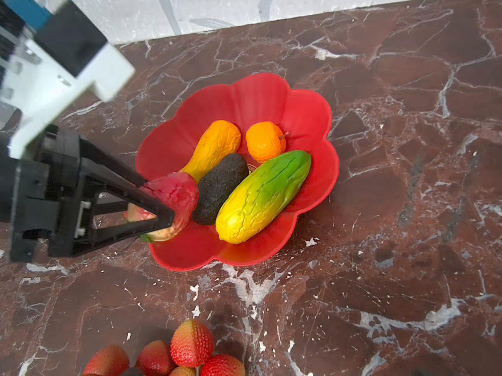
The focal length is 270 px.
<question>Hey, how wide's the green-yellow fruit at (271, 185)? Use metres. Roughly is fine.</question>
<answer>Probably around 0.05 metres.</answer>
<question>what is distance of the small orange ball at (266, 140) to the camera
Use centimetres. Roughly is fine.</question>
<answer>About 31 centimetres.</answer>
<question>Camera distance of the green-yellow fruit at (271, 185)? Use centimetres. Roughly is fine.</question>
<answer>It's 28 centimetres away.</answer>
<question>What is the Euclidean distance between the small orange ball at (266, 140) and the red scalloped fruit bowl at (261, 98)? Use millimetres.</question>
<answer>I get 76 millimetres.</answer>
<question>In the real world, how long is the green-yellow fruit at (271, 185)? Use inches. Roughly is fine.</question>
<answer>Around 5 inches long.</answer>
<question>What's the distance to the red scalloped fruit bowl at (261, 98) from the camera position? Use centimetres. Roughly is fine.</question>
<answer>Roughly 35 centimetres.</answer>
